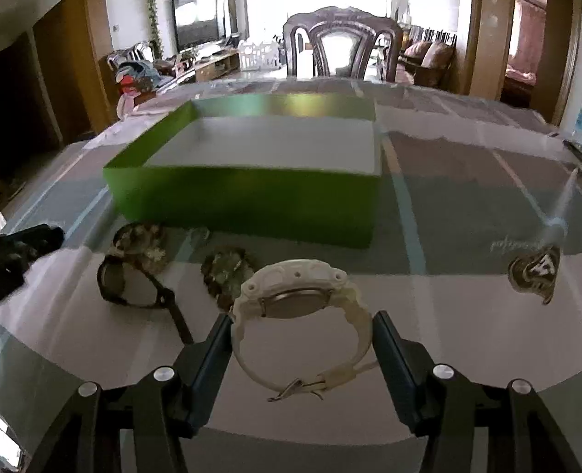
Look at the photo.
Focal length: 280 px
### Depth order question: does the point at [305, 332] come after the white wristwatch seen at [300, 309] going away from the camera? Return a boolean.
True

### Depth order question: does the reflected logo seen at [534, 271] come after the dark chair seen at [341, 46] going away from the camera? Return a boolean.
False

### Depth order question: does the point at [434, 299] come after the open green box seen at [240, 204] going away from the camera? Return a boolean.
False

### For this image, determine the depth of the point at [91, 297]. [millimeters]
219

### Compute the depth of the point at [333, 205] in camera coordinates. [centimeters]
21.7

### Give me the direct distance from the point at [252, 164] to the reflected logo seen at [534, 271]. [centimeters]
32.5

